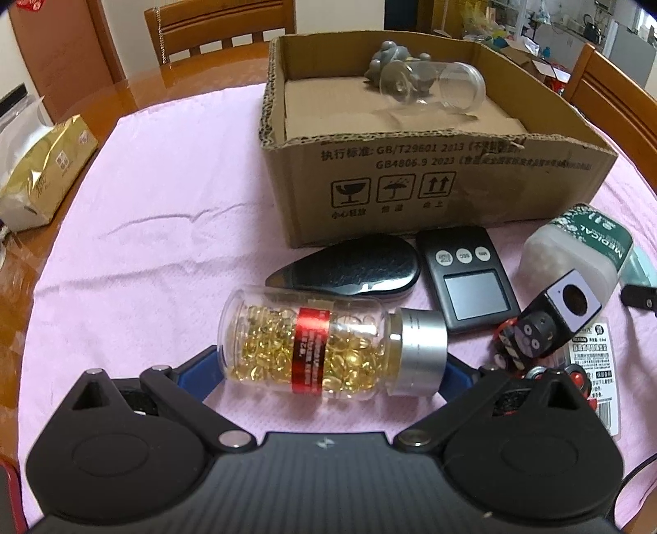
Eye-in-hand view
camera depth of the black toy at (x=550, y=316) (centimeters) = 11.0
depth of the white medical bottle at (x=575, y=247) (centimeters) = 12.9
the cardboard box at (x=411, y=177) camera distance (centimeters) = 14.5
the point at (x=187, y=189) distance from viewpoint (centimeters) = 22.0
the black timer at (x=468, y=275) camera range (centimeters) = 16.4
the black oval case at (x=353, y=267) distance from viewpoint (centimeters) = 16.6
the point at (x=492, y=44) z-depth (centimeters) = 214.2
the point at (x=63, y=311) range from camera (centimeters) = 16.5
